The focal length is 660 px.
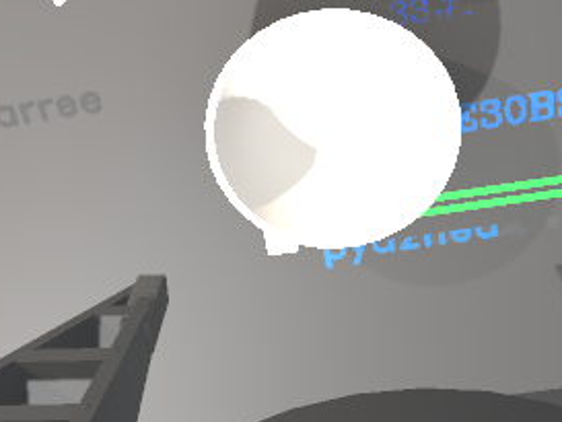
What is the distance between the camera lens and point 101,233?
286 millimetres

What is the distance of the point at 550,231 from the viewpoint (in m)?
0.278

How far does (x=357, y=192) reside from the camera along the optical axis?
0.857ft

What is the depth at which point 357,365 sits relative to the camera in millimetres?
313

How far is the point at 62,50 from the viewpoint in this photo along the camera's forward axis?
249 millimetres

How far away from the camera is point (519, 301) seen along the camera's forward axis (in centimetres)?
29.5

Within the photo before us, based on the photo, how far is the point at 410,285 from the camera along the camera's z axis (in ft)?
0.960
